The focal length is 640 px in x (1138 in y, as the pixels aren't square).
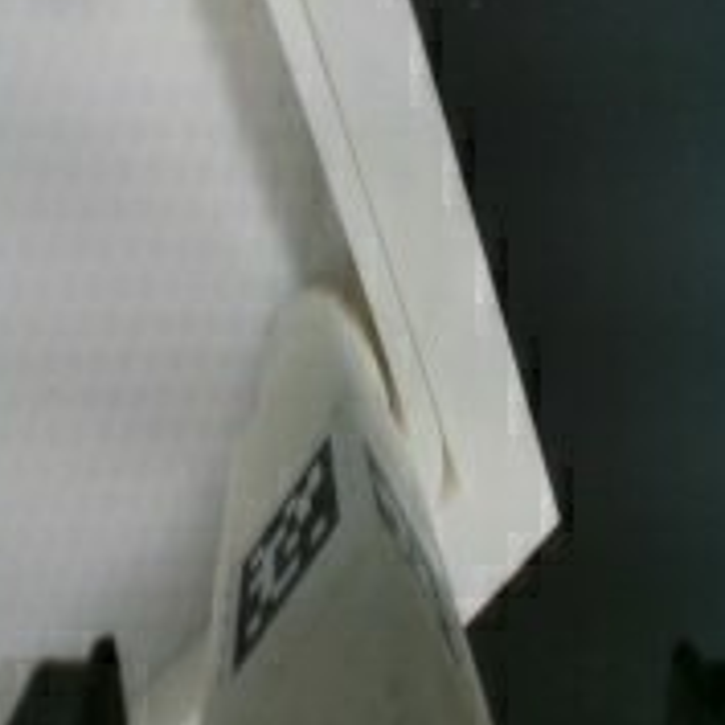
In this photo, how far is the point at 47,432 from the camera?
0.577 feet

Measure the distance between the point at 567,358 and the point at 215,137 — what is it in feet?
0.362

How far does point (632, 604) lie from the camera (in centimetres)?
21.5

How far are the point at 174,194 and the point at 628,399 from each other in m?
0.141

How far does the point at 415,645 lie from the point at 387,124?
95mm

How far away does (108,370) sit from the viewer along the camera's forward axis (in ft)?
0.578

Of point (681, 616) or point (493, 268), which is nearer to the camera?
point (493, 268)

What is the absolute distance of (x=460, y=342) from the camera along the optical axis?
0.165 metres

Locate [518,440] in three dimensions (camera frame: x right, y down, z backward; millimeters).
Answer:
(41, 12, -171)

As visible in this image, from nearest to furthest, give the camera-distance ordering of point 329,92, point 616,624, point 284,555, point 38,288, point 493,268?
point 284,555
point 329,92
point 38,288
point 493,268
point 616,624

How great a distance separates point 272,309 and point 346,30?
5.2cm

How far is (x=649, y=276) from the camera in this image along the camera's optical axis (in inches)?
7.82

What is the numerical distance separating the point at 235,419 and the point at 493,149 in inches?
3.37

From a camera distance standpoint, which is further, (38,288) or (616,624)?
(616,624)

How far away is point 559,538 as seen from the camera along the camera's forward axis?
20.7 centimetres

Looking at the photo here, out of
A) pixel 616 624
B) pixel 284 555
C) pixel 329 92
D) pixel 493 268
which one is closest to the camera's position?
pixel 284 555

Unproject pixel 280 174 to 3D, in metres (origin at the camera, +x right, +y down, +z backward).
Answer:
(-0.022, -0.029, -0.175)

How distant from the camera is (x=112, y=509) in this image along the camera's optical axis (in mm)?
182

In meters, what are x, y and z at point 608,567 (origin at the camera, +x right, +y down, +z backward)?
(0.079, 0.037, -0.211)

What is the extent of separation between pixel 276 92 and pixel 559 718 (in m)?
0.146

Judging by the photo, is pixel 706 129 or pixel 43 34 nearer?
pixel 43 34

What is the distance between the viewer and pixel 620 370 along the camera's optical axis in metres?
0.202

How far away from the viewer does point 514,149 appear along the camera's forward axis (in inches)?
7.35
